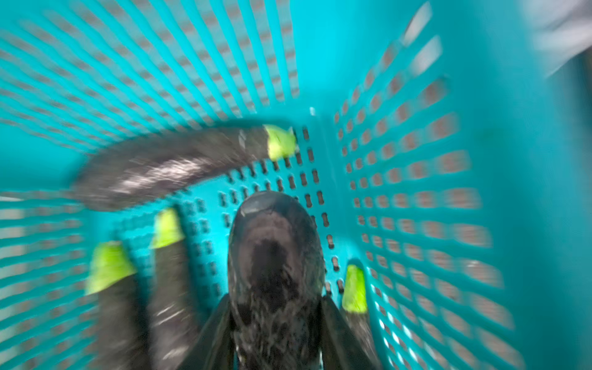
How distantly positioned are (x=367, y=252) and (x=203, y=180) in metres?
0.12

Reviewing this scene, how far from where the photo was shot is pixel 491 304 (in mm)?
62

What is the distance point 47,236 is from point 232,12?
17.8 cm

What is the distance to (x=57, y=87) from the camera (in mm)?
100

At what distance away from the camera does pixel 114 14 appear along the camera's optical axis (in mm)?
78

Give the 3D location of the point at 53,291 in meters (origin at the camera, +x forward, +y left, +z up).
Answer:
(0.137, 0.153, -0.065)

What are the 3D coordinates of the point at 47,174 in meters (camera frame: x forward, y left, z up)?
(0.143, 0.164, 0.008)

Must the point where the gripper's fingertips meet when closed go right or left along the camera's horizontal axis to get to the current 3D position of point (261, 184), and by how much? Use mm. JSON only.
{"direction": "left", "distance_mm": 19}

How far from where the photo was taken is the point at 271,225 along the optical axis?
7.2 centimetres

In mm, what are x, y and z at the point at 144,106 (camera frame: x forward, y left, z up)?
(122, 83, 44)

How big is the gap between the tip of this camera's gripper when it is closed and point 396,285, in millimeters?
61

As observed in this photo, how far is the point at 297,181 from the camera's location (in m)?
0.15

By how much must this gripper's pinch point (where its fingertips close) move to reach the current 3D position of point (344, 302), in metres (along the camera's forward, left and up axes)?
(0.039, -0.038, -0.020)

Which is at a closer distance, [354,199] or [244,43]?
[244,43]

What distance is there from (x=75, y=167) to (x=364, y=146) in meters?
0.20

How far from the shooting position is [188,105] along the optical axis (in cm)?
12.9

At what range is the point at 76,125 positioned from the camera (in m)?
0.12

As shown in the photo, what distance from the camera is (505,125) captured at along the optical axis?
49mm

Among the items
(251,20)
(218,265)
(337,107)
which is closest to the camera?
(251,20)

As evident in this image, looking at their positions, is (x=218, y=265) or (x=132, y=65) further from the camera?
(x=218, y=265)

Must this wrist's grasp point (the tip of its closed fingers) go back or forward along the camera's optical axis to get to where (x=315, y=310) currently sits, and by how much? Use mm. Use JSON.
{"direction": "back", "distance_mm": 19}

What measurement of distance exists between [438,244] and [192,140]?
0.14 m

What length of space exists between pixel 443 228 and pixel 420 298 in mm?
41

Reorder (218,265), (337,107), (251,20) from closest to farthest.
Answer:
(251,20), (337,107), (218,265)

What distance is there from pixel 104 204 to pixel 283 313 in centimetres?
13.7

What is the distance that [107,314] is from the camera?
13.8cm
